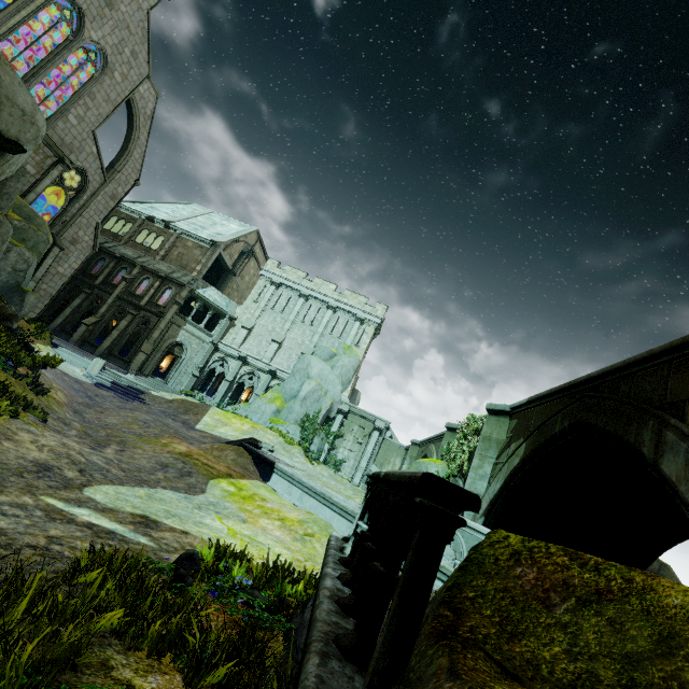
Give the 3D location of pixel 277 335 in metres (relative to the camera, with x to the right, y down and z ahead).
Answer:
(-6.61, -0.90, 33.84)

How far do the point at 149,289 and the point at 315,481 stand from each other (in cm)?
2701

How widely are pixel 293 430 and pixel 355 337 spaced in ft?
36.8

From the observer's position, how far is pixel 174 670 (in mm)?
2432

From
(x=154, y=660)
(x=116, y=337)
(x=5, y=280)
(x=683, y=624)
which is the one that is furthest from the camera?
(x=116, y=337)

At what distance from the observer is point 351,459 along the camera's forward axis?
2983cm

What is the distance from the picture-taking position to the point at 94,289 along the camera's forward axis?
31531 millimetres

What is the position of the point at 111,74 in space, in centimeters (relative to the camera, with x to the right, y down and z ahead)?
(-1599, -1851, 2364)

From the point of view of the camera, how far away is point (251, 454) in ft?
47.0

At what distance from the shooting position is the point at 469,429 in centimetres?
1450

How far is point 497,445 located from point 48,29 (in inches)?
1252

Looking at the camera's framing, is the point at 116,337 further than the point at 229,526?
Yes

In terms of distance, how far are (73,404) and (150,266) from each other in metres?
22.7

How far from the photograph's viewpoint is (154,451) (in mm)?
11117

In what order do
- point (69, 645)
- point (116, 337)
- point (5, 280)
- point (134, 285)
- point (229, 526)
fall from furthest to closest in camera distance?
1. point (134, 285)
2. point (116, 337)
3. point (5, 280)
4. point (229, 526)
5. point (69, 645)

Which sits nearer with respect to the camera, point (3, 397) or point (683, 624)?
point (683, 624)

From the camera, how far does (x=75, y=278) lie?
31.8 metres

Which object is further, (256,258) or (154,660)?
(256,258)

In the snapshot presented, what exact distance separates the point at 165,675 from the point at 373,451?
28.6 meters

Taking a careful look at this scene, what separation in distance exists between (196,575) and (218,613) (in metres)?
0.54

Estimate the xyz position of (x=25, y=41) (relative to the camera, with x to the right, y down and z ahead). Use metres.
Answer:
(-24.12, -22.90, 26.03)

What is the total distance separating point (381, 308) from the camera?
116ft

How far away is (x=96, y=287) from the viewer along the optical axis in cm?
3152
